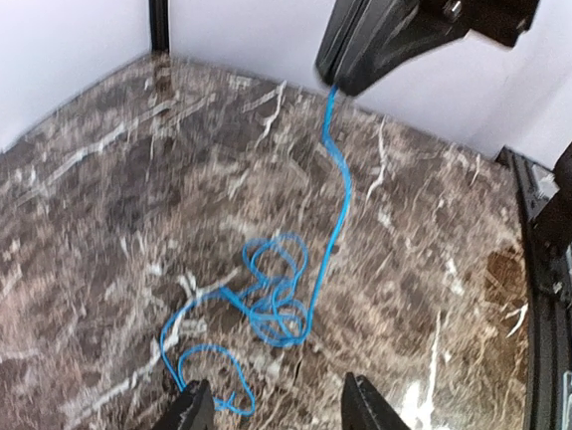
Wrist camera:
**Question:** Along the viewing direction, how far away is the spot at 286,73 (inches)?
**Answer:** 24.2 in

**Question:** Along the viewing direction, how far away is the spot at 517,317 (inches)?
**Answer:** 11.9 in

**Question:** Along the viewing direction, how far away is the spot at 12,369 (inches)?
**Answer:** 7.9 in

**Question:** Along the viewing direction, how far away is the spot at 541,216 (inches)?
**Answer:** 14.6 in

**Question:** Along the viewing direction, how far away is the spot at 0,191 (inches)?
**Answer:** 12.5 in

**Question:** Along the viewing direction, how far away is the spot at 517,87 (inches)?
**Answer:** 17.9 in

